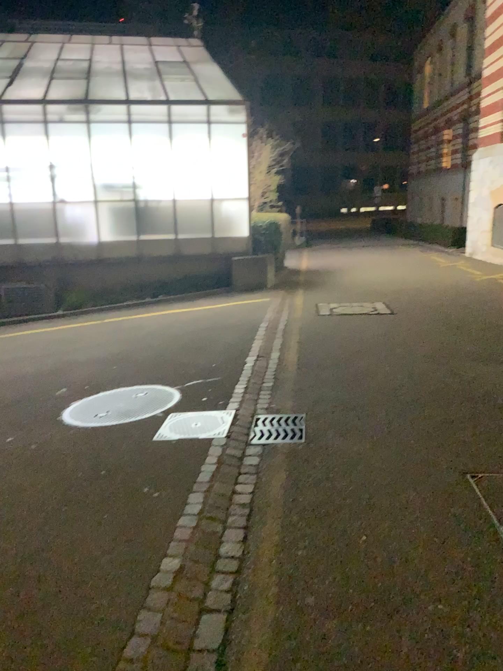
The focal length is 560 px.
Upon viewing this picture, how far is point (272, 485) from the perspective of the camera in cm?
314

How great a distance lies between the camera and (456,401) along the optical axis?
4.34 m

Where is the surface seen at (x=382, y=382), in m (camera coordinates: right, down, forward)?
(1.13, 0.47, 4.80)

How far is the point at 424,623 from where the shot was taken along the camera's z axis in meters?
2.04

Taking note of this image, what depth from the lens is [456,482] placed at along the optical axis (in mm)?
3045

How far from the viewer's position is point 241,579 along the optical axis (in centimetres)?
234

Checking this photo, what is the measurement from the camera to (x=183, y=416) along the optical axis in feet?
13.9

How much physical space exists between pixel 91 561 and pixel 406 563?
1368 mm

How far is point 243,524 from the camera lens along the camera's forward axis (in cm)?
276

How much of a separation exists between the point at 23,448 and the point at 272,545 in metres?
2.15

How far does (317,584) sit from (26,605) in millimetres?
1160

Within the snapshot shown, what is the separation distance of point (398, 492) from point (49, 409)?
306 centimetres

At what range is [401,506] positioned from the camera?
2846 mm

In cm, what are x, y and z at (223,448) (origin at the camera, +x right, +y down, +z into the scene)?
(-18, 78, 364)

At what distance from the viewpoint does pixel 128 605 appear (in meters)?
2.17

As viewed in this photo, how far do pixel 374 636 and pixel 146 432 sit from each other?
234cm

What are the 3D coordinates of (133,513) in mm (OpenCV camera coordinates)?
(-596, 946, 2850)
